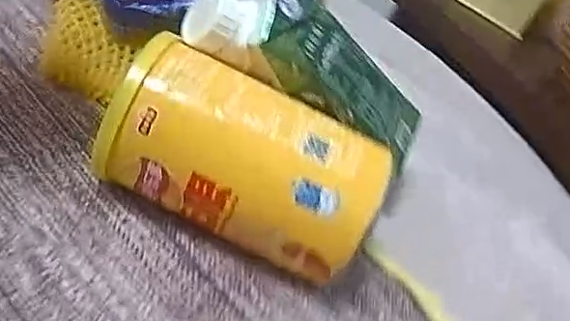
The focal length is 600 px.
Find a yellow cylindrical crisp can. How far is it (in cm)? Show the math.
Pixel: (240, 159)
Edges: (114, 94), (367, 229)
Size in the image = √((367 - 114)² + (229 - 94)²) = 287 px
Physical size ≈ 10.7 cm
Depth = focal length · physical size / size in the image = 600 · 10.7 / 287 = 22.4 cm
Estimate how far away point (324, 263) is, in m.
0.23
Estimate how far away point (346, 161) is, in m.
0.22
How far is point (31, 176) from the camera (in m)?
0.24
